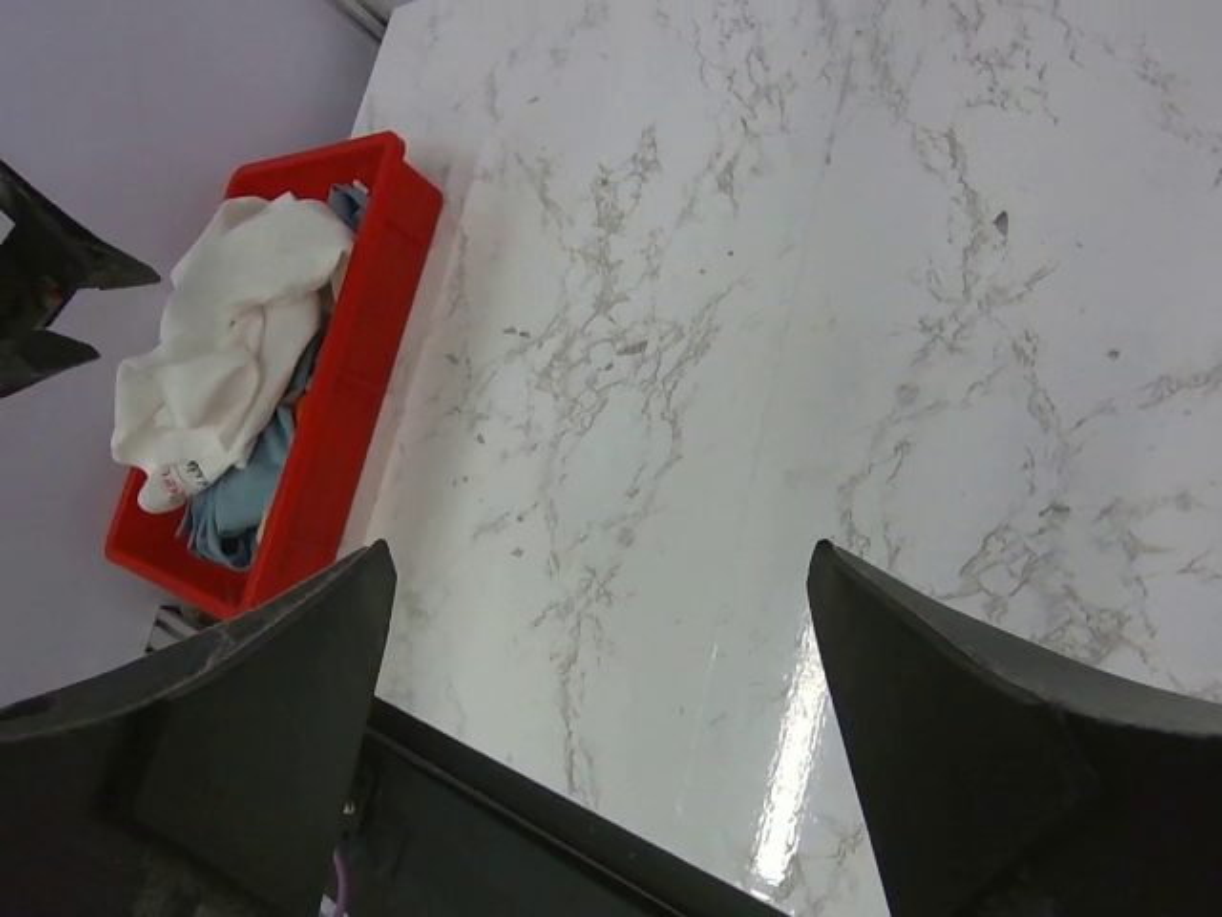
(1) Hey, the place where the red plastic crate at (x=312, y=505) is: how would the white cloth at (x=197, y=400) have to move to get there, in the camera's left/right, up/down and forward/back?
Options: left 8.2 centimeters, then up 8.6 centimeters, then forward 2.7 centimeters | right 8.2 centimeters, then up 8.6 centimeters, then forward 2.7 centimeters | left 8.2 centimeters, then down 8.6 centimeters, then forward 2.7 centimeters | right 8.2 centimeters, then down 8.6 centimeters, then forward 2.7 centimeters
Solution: right 8.2 centimeters, then down 8.6 centimeters, then forward 2.7 centimeters
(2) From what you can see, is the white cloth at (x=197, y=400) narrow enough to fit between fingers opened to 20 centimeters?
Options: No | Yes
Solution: Yes
